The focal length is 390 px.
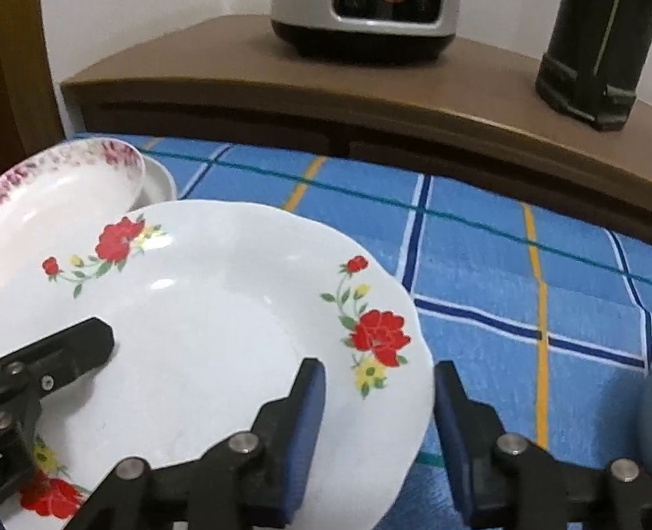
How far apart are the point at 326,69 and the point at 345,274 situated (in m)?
0.256

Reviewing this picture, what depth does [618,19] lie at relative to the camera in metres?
0.213

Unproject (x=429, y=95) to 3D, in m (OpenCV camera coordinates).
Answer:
(0.086, -0.148, 0.301)

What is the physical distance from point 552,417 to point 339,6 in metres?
0.363

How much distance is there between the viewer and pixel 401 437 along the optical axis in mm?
105

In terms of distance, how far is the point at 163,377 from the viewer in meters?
0.143

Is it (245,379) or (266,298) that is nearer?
(245,379)

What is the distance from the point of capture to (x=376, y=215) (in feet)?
0.809

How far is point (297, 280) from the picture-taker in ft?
0.567

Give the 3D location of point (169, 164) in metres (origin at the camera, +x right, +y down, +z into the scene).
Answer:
(-0.131, -0.082, 0.291)

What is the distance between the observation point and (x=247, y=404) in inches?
5.45

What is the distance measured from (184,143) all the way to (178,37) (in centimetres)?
30.6

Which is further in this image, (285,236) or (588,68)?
(588,68)

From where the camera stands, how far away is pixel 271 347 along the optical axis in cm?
15.8

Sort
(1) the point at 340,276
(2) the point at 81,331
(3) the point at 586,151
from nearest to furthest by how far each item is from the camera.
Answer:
1. (2) the point at 81,331
2. (1) the point at 340,276
3. (3) the point at 586,151

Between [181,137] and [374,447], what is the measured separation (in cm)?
36.4

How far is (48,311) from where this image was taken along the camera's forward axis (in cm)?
14.0

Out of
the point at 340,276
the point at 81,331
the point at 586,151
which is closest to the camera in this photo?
the point at 81,331

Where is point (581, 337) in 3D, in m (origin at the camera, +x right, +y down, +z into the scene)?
(0.144, 0.041, 0.180)

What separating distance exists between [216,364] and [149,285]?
0.056m

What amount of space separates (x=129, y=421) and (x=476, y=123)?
0.974 feet

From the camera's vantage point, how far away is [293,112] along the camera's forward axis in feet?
1.036
